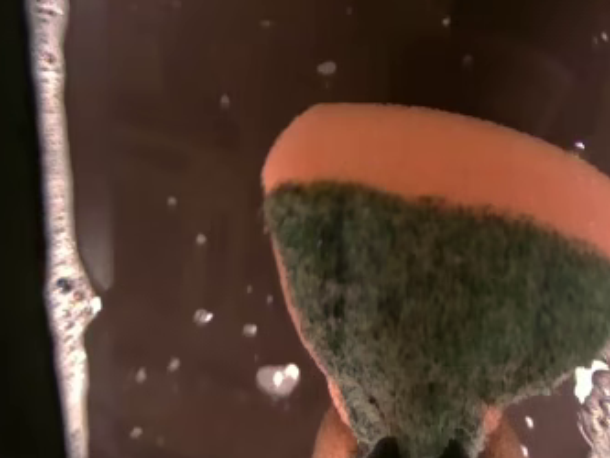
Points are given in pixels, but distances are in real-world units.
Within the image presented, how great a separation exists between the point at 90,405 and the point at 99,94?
108mm

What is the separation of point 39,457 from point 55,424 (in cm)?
1.1

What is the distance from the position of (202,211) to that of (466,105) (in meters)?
0.076

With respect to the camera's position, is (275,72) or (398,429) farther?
(275,72)

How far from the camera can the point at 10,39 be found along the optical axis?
15.4 cm

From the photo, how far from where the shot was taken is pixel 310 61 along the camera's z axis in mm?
142

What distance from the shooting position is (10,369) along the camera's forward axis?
18.7 centimetres

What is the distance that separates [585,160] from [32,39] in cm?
13.5

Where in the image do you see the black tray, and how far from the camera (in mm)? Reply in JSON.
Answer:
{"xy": [160, 145], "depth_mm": 163}

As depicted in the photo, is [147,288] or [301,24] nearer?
[301,24]

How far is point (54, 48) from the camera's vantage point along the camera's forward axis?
0.523 feet

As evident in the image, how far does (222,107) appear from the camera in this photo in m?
0.154

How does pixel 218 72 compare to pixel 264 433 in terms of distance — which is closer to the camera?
pixel 218 72

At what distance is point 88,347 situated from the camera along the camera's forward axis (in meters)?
0.202

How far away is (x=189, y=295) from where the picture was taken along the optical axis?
0.182 metres

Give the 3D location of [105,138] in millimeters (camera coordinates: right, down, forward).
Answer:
(-50, -23, 167)

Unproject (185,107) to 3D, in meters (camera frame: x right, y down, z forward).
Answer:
(-0.028, -0.030, 0.157)

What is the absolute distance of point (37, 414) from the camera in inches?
7.97
